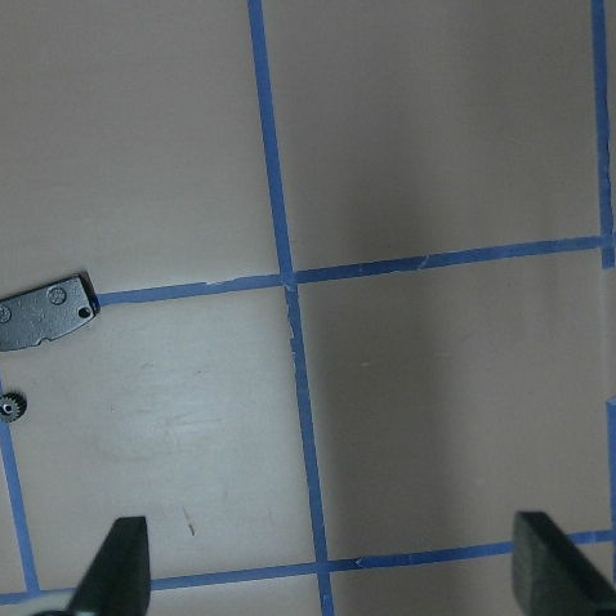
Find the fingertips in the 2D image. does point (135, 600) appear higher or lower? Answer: lower
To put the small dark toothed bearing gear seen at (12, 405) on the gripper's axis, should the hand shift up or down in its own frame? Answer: down
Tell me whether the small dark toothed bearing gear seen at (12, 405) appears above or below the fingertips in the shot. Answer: above
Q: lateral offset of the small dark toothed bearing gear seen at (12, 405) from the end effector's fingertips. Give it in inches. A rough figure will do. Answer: 9 to the left
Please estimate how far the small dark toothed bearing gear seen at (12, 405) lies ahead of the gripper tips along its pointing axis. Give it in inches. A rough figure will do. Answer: 12
